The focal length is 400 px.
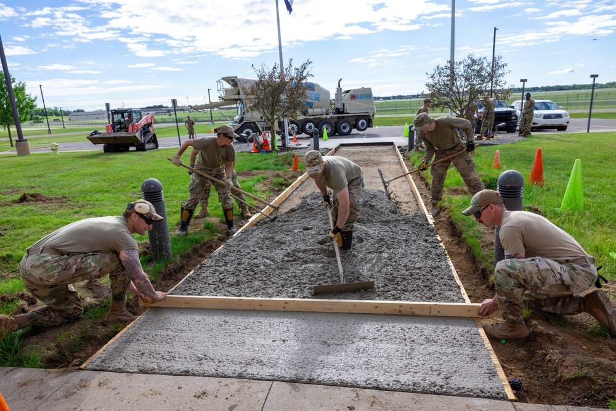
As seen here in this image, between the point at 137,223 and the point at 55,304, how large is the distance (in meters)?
1.09

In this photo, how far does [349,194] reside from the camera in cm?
522

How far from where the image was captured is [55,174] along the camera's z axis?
1267 cm

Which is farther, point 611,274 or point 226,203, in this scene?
point 226,203

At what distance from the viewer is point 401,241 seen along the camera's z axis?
558 centimetres

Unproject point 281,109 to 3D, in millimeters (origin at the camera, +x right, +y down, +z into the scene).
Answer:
(-1082, -3881, 16188)

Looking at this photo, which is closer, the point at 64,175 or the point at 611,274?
the point at 611,274

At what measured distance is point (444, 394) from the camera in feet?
8.75

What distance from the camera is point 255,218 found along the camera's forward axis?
6941mm

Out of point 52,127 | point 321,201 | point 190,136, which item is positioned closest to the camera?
point 321,201

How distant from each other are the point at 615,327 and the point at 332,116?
2000cm

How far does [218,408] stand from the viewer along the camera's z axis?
2.62 meters

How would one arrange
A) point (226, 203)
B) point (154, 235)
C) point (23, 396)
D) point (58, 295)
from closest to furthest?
1. point (23, 396)
2. point (58, 295)
3. point (154, 235)
4. point (226, 203)

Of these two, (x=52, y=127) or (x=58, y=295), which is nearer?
(x=58, y=295)

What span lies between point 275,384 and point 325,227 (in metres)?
3.52

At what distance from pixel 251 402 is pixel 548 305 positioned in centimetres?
264

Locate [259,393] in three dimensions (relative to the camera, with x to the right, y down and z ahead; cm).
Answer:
(-33, 129, 275)

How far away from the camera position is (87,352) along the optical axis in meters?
3.44

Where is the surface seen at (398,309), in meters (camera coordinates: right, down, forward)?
(0.83, 0.96, 3.70)

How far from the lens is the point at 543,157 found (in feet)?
36.0

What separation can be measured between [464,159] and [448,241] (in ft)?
5.40

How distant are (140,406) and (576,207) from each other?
6.46 m

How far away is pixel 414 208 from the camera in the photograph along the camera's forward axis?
7.30m
